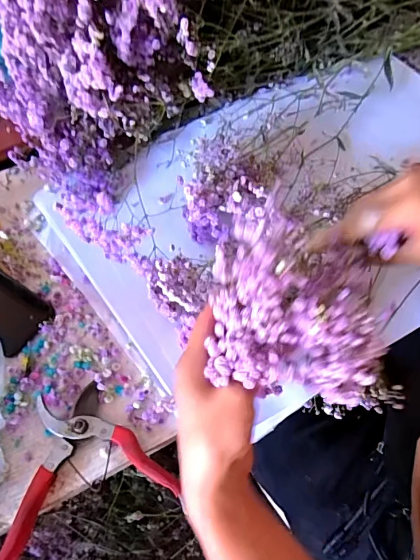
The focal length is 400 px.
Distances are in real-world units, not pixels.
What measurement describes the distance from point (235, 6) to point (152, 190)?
295mm

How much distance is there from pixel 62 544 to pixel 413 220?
0.819 meters

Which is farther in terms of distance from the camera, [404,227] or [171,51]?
[171,51]

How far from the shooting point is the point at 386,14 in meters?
0.791

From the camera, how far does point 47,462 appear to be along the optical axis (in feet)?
1.238

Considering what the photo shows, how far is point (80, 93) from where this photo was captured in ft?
1.794

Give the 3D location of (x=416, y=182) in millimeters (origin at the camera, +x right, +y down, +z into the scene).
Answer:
(170, -74, 334)

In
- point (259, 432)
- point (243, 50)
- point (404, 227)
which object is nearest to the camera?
point (404, 227)

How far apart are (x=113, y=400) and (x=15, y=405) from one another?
10.4cm

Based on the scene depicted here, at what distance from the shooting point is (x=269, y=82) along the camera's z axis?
0.726m

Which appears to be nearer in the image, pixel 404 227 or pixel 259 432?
pixel 404 227

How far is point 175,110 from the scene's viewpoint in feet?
2.093

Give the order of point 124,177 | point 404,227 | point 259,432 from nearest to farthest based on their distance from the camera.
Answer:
point 404,227, point 259,432, point 124,177

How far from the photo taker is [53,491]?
375 mm

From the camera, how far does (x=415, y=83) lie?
2.376 ft

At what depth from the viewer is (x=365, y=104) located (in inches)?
26.84

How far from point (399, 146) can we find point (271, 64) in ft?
0.788

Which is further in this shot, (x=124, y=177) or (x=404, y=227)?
(x=124, y=177)

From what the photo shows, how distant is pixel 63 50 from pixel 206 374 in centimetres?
47.5

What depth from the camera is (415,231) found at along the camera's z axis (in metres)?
0.331

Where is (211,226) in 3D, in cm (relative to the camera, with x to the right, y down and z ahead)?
(0.5, -5.8, 51.7)

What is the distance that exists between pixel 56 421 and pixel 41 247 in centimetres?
24.5

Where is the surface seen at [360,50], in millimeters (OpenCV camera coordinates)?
(264, -379, 757)
